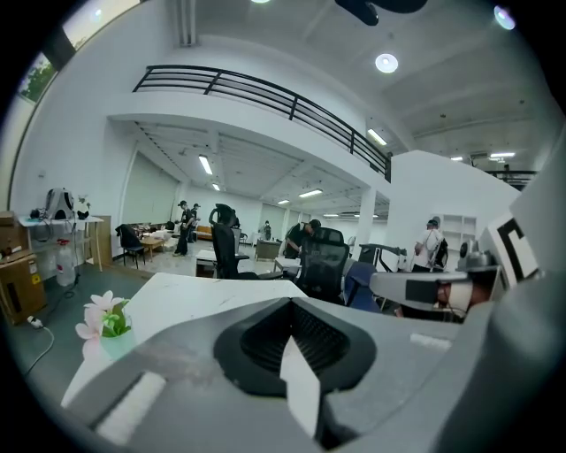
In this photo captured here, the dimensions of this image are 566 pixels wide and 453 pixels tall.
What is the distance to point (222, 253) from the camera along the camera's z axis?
0.93 m

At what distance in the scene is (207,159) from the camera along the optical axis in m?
2.40

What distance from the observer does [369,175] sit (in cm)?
242.3

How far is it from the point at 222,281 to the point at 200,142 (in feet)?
9.90

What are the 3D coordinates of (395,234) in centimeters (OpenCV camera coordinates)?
(257.3, 10.5, 261.1)

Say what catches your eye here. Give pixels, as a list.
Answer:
- flowers (107, 315)

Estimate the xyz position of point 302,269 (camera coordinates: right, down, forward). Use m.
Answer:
(0.169, 0.399, 1.293)

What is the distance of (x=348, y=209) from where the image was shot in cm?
462.2

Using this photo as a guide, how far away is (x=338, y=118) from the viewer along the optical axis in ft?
6.99

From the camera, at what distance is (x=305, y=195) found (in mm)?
3854

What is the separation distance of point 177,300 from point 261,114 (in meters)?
2.22

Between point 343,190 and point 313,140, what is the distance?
7.118 ft

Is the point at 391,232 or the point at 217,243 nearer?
the point at 217,243

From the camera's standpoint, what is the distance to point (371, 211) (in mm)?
2567

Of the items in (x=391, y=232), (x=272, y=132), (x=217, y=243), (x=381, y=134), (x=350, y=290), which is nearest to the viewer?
(x=217, y=243)

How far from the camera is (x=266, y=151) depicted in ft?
7.83

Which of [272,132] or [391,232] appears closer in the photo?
[272,132]

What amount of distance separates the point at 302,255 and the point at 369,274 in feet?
2.62
